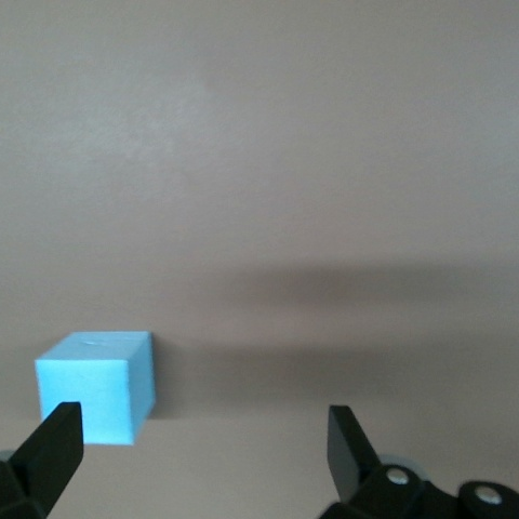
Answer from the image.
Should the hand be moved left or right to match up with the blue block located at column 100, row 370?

Left.

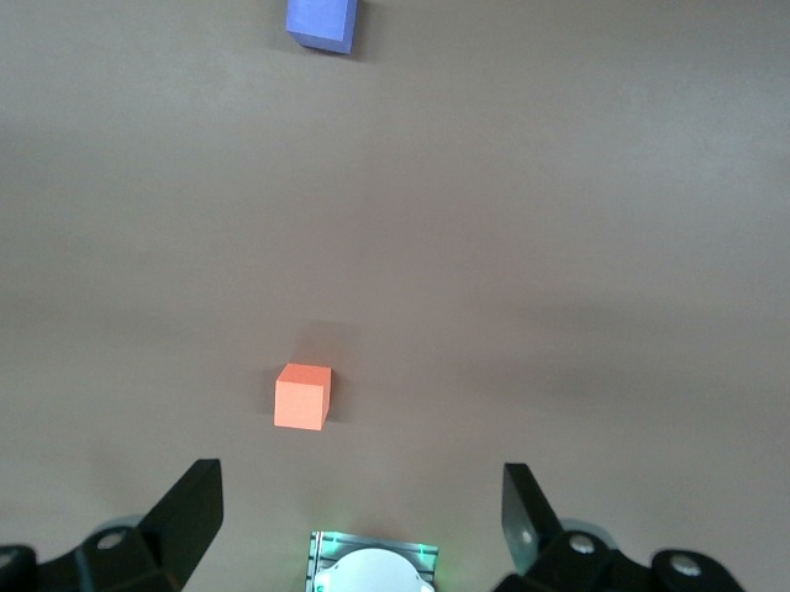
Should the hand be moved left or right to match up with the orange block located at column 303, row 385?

Left.

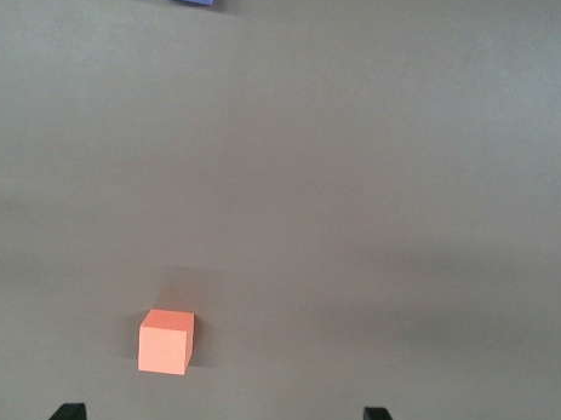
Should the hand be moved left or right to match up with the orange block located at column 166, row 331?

Left.

